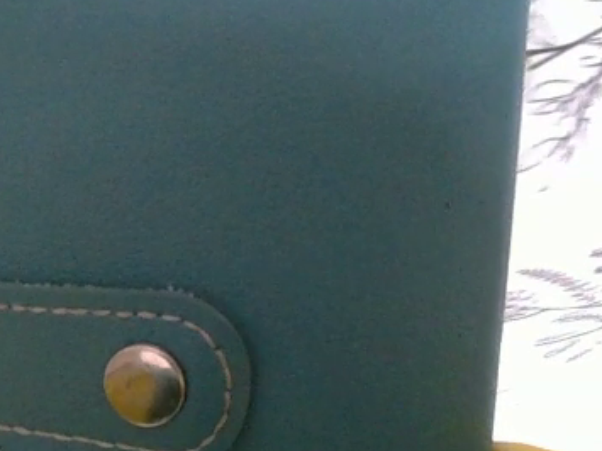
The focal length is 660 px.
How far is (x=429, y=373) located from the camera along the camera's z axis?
0.260 ft

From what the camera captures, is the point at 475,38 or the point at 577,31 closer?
the point at 475,38

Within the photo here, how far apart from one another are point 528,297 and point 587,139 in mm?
28

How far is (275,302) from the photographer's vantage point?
0.077 metres

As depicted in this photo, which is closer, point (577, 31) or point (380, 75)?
point (380, 75)

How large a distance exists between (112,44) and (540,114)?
67mm

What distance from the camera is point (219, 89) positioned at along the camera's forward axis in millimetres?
74

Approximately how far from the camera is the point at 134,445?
78 mm

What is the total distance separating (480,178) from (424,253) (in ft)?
0.034

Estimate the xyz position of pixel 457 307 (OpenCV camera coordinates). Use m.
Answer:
(0.018, 0.009, 0.078)

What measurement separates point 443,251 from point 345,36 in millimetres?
26

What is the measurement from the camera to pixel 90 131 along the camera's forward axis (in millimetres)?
74

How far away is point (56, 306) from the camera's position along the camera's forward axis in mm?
76

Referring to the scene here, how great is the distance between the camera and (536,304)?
11.9 centimetres

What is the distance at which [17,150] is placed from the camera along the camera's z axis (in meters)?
0.075

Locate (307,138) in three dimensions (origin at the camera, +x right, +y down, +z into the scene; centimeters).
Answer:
(0.1, -1.0, 7.5)

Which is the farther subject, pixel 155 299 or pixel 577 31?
pixel 577 31

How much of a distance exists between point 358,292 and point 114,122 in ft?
0.112

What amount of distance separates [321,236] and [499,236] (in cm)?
2.0

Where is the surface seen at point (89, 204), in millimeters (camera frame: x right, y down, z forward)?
(-25, -3, 76)

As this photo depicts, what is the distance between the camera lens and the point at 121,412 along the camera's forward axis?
3.00 inches
